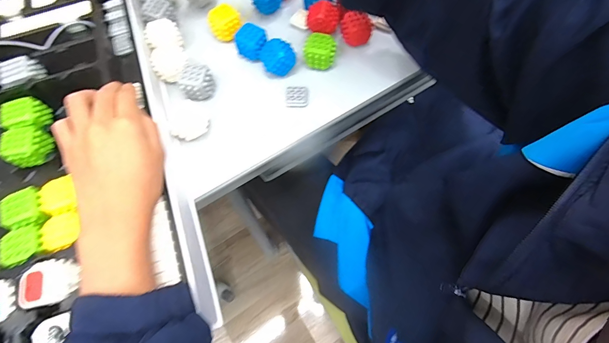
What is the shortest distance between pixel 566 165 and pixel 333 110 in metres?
0.241

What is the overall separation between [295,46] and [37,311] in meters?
0.387

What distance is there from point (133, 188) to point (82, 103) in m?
0.097

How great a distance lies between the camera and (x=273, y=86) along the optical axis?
1.283ft

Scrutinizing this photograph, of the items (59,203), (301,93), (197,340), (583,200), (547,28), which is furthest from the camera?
(301,93)

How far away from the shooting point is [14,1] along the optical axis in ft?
1.274

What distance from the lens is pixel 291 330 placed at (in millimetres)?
847

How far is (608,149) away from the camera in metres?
0.164

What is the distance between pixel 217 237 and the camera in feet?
3.047

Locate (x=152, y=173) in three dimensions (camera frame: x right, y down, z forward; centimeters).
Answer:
(-13.3, 0.1, 27.5)

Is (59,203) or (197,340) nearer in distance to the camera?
(197,340)

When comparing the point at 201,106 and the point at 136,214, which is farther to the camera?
the point at 201,106

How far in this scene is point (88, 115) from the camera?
0.914 feet

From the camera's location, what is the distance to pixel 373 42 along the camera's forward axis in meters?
0.413

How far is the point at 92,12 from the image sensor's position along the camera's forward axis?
0.382 metres

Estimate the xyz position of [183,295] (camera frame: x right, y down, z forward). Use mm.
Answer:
(-90, 91, 234)

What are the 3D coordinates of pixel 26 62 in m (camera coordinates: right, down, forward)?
(-0.313, -0.123, 0.352)

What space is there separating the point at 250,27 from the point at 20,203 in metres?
0.300

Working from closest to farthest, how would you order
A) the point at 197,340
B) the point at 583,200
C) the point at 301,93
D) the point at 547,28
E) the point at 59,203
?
the point at 583,200 → the point at 547,28 → the point at 197,340 → the point at 59,203 → the point at 301,93

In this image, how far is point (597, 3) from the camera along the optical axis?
17.8 cm

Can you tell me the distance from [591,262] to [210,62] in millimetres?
406

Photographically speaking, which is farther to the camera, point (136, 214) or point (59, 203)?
point (59, 203)

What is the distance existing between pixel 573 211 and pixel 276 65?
1.001 ft
